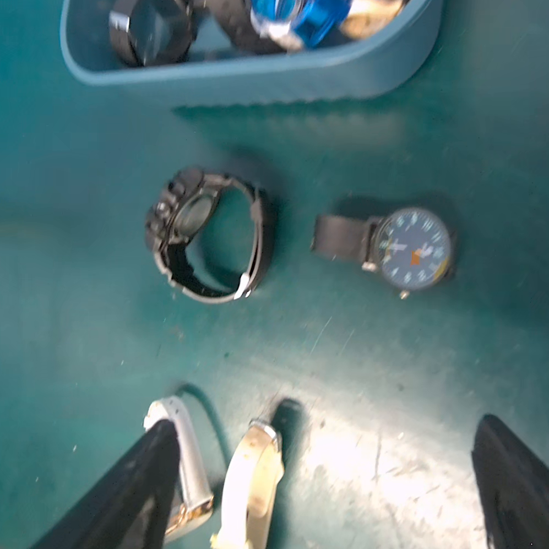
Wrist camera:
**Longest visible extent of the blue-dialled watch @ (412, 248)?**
Roughly 2.6 inches.

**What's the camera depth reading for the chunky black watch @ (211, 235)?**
About 10.1 inches from the camera.

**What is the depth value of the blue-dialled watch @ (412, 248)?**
Its depth is about 7.4 inches.

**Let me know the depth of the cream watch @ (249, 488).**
About 7.3 inches.

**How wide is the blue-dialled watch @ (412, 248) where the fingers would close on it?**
I'd put it at 1.4 inches.

